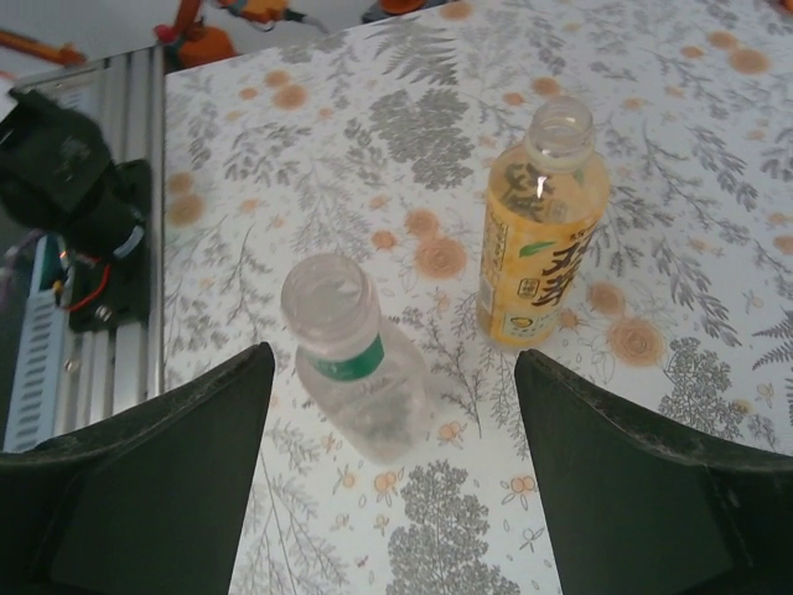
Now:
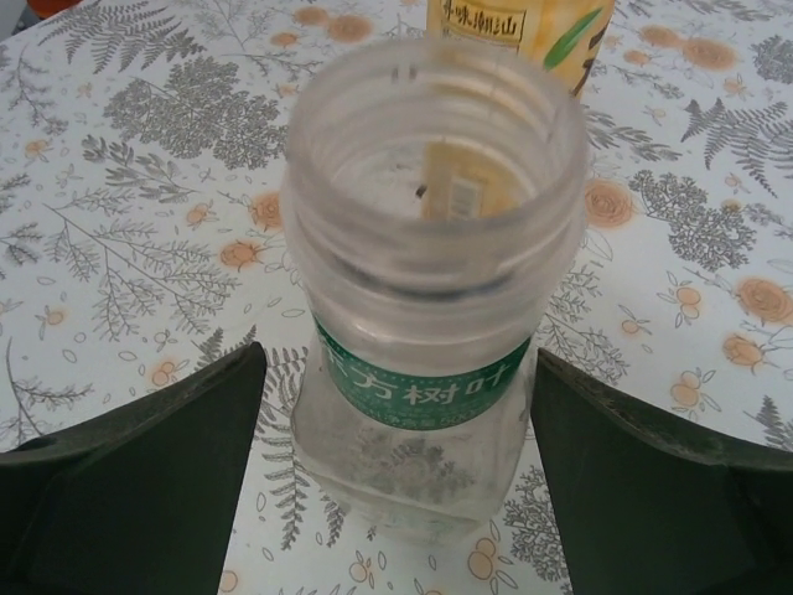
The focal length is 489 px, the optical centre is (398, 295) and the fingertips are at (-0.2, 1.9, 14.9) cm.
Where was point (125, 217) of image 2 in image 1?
[341, 182]
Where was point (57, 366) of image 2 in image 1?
[265, 250]
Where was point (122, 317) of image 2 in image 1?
[305, 242]
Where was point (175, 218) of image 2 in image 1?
[365, 198]
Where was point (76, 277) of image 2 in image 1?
[299, 205]
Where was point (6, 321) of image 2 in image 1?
[257, 211]
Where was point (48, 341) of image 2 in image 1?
[268, 235]
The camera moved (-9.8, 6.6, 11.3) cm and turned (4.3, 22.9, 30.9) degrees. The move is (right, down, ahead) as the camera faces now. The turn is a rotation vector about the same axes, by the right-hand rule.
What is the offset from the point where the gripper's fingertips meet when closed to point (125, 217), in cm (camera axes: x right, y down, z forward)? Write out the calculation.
Match in image 1: (341, 182)
Lens distortion: small
Corrected for the turn = (341, 182) rotated by (-4.3, -22.9, -30.9) degrees = (82, 313)
Parallax in y = 313 − 217 = 96 px
Pixels from centre = 313 − 295 = 18 px
Depth = (focal length × move down − pixels from centre × move ahead) ÷ parallax = (489 × 6.6 − 18 × 11.3) ÷ 96 = (3227.4 − 203.4) ÷ 96 = 3024 ÷ 96 = 31.5 cm
Right of the camera ≈ -17.7 cm
Down from the camera ≈ -5.1 cm
From the fingertips = (right, down, depth) − fingertips = (-17.7, -5.1, 31.5) − (-0.2, 1.9, 14.9) = (-17.5, -7.0, 16.6) cm
Would the fingertips close on that exact spot? no
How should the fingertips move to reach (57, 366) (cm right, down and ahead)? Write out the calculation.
Match in image 1: (265, 250)
Lens distortion: small
Corrected for the turn = (265, 250) rotated by (-4.3, -22.9, -30.9) degrees = (30, 431)
Parallax in y = 431 − 366 = 65 px
Pixels from centre = 431 − 295 = 136 px
Depth = (focal length × move down − pixels from centre × move ahead) ÷ parallax = (489 × 6.6 − 136 × 11.3) ÷ 65 = (3227.4 − 1536.8) ÷ 65 = 1690.6 ÷ 65 = 26.0 cm
Right of the camera ≈ -18.4 cm
Down from the camera ≈ 3.8 cm
From the fingertips = (right, down, depth) − fingertips = (-18.4, 3.8, 26.0) − (-0.2, 1.9, 14.9) = (-18.2, 1.9, 11.1) cm
Would the fingertips close on that exact spot? no
